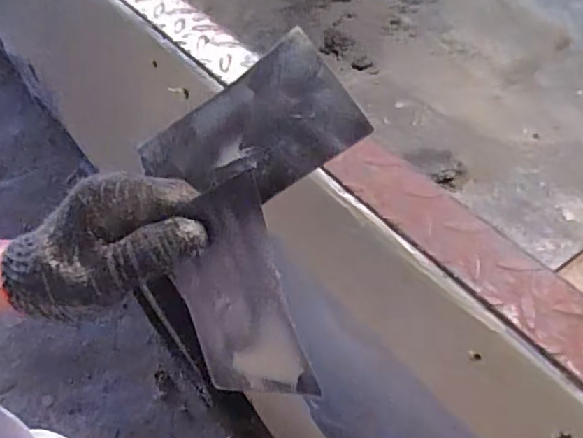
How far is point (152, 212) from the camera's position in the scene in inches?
10.97

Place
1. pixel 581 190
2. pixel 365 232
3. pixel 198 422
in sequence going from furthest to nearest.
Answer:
pixel 198 422, pixel 581 190, pixel 365 232

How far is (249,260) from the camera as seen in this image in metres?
0.281

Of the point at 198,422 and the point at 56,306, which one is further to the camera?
the point at 198,422

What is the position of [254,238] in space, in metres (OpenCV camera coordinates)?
(-0.019, 0.010, 0.276)

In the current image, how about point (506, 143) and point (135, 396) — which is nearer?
point (506, 143)

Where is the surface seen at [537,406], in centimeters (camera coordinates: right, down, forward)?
(13.9, 10.6, 30.8)

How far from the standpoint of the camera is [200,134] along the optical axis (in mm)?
298

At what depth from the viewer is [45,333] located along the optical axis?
4.440 ft

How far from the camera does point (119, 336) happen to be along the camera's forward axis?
1.378 metres

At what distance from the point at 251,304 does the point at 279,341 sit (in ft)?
0.085

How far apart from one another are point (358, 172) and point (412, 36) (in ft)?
2.986

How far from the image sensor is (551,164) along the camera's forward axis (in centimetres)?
100.2

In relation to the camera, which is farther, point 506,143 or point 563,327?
point 506,143

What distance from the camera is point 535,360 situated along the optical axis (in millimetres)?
305

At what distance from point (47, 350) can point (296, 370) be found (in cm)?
124.1

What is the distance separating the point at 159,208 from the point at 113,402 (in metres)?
1.242

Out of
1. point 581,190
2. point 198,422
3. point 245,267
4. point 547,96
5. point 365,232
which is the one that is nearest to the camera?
point 245,267

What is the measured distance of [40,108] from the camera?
161.6 cm

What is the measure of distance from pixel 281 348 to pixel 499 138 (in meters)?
0.871

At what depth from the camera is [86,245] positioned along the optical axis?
0.912ft

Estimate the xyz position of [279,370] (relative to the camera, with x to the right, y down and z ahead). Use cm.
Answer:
(-0.6, 8.5, 30.4)

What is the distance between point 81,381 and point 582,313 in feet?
4.274
